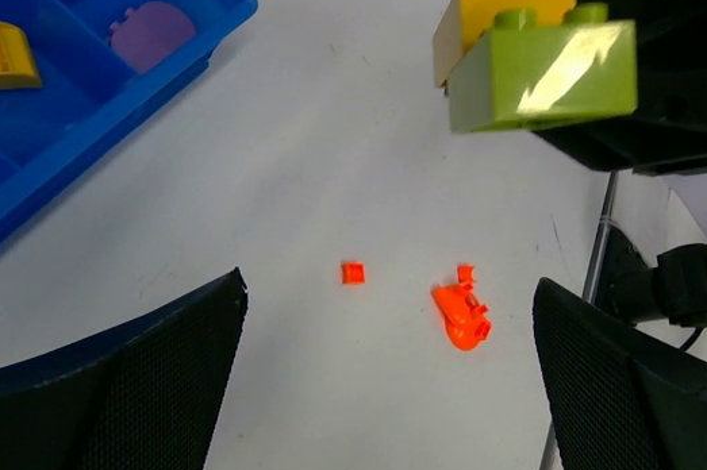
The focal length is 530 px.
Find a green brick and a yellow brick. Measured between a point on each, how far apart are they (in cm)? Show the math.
Green brick: pixel (530, 76), depth ≈ 11.4 cm
Yellow brick: pixel (4, 57), depth ≈ 28.8 cm
Offset across the image ≈ 25.5 cm
Depth offset = 28.8 - 11.4 = 17.4 cm
Straight-line distance = √(offset across the image² + depth offset²) = √(25.5² + 17.4²) = 30.9 cm
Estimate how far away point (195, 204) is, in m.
0.362
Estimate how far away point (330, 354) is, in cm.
39.6
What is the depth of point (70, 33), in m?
0.292
